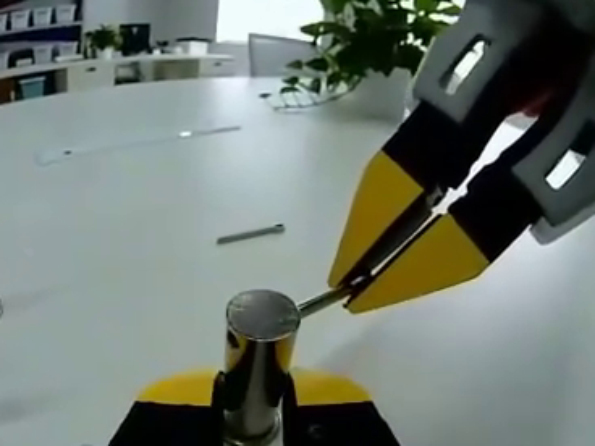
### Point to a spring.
I'd need a view that shows the spring, and this one doesn't.

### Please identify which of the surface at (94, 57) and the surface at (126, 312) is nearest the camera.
the surface at (126, 312)

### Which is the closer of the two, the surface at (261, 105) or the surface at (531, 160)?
the surface at (531, 160)

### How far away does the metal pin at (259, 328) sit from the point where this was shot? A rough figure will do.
85 millimeters

